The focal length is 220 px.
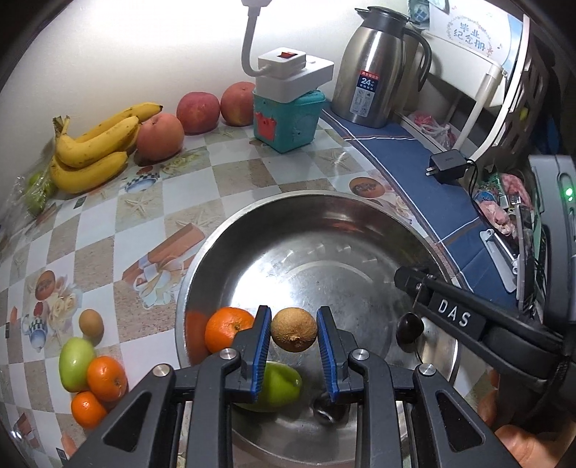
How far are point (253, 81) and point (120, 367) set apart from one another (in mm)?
476

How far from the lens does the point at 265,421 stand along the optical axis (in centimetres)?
11.7

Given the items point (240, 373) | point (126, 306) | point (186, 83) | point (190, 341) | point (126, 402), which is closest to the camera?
point (126, 402)

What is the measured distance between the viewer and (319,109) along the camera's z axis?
10.83 inches

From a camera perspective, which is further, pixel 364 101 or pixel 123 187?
pixel 364 101

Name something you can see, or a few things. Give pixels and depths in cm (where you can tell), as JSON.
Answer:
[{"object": "teal box", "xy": [287, 117], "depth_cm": 25.4}, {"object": "brown kiwi", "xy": [294, 329], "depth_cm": 10.1}, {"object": "green apple", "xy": [280, 387], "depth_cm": 11.4}, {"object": "steel flask", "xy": [375, 65]}, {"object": "steel bowl", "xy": [250, 223], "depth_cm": 19.3}, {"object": "charger", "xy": [446, 161], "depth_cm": 30.3}]

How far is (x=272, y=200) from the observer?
0.200 meters

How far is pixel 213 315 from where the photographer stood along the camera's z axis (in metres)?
0.141

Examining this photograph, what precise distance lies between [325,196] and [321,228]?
32mm

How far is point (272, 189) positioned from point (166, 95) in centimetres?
29.9

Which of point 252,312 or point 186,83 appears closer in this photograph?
point 252,312

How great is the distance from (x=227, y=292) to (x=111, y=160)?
26.7 cm

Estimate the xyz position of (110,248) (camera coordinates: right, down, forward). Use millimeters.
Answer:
(-196, 11, 189)

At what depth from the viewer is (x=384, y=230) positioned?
0.695ft

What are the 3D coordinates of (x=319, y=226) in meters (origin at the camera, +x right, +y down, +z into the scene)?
(0.031, -0.008, 0.220)

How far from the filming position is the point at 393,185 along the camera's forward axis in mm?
295

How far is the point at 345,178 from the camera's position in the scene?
28.5 centimetres

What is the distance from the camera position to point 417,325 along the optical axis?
15.7 cm
